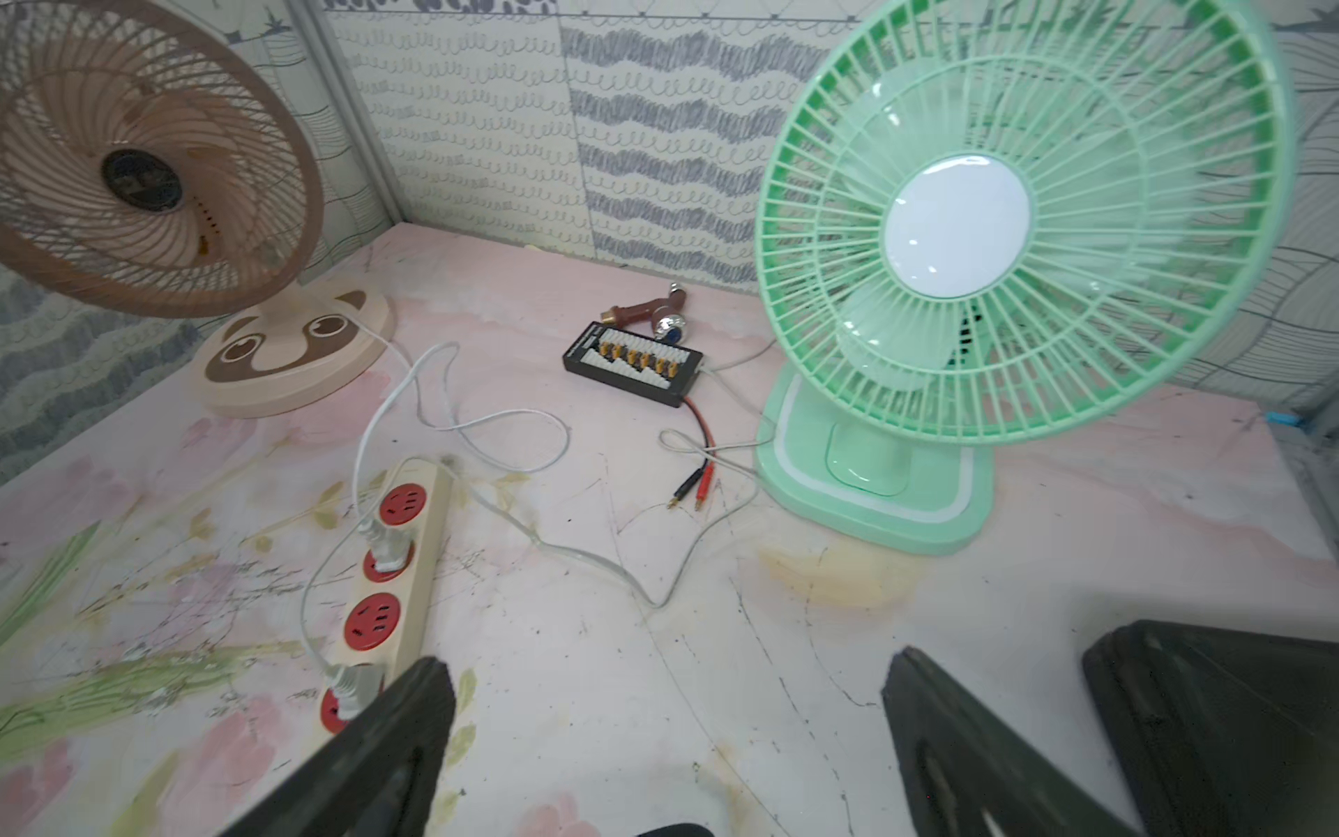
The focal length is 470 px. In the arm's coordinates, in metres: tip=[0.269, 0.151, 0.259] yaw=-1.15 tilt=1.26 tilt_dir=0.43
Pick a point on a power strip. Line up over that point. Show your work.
Power strip: at (383, 620)
Where the gripper would land: (680, 836)
Error right in the picture ≈ -0.203 m
Error up in the picture ≈ 0.104 m
Picture right, in the arm's axes = (cos(yaw), sin(yaw)) = (cos(-1.15), sin(-1.15)) = (0.408, -0.913)
Picture up, in the arm's axes = (-sin(yaw), cos(yaw)) = (0.913, 0.408)
Move = error right × picture right + error up × picture up = -0.203 × (0.408, -0.913) + 0.104 × (0.913, 0.408) = (0.012, 0.228) m
New position = tip + move = (0.269, 0.151) + (0.012, 0.228) = (0.281, 0.379) m
Distance to move = √(0.012² + 0.228²) = 0.228 m
Lined up already (within 0.02 m)? 0.228 ≥ 0.02, so no
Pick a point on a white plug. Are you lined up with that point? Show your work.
White plug: at (388, 542)
Where the gripper would land: (680, 836)
Error right in the picture ≈ -0.207 m
Error up in the picture ≈ 0.145 m
Picture right, in the arm's axes = (cos(yaw), sin(yaw)) = (cos(-1.15), sin(-1.15)) = (0.408, -0.913)
Picture up, in the arm's axes = (-sin(yaw), cos(yaw)) = (0.913, 0.408)
Move = error right × picture right + error up × picture up = -0.207 × (0.408, -0.913) + 0.145 × (0.913, 0.408) = (0.048, 0.248) m
New position = tip + move = (0.269, 0.151) + (0.048, 0.248) = (0.317, 0.399) m
Distance to move = √(0.048² + 0.248²) = 0.253 m
Lined up (within 0.02 m)? 0.253 ≥ 0.02, so no
